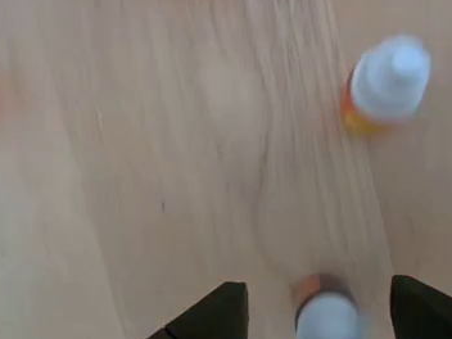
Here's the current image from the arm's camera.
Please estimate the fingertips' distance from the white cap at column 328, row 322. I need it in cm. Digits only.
1.1
